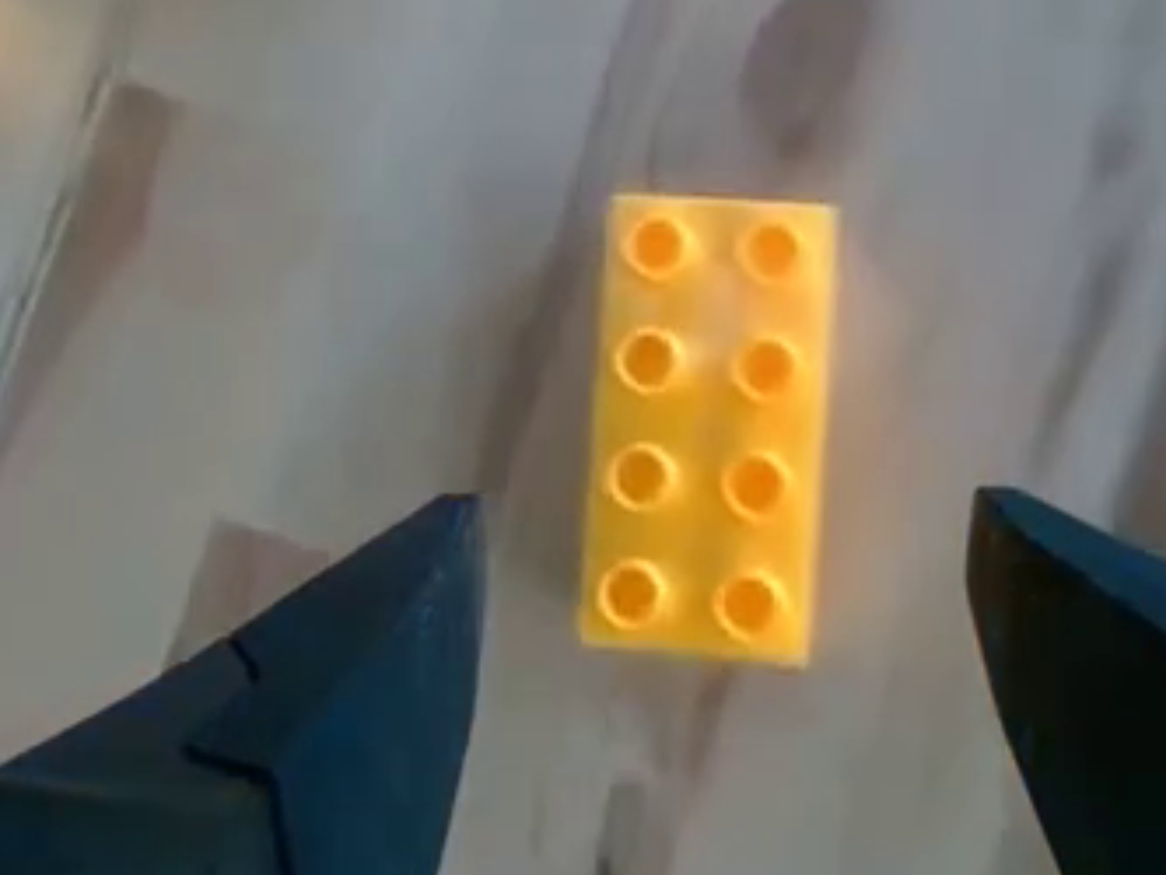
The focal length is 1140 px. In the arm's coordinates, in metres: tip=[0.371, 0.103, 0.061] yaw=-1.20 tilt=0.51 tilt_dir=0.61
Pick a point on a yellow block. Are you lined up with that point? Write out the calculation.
Yellow block: pixel (712, 425)
Going straight down, the gripper lands at: (755, 523)
Error right in the image ≈ -0.006 m
Error up in the image ≈ 0.014 m
Image right, in the arm's axes = (cos(yaw), sin(yaw)) = (cos(-1.20), sin(-1.20)) = (0.362, -0.932)
Image up, in the arm's axes = (-sin(yaw), cos(yaw)) = (0.932, 0.362)
Move = error right * image right + error up * image up = -0.006 * (0.362, -0.932) + 0.014 * (0.932, 0.362) = (0.011, 0.011) m
New position = tip + move = (0.371, 0.103) + (0.011, 0.011) = (0.382, 0.114) m
Length of the move = sqrt(0.011^2 + 0.011^2) = 0.016 m
Lined up (within 0.02 m)? 0.016 < 0.02, so yes
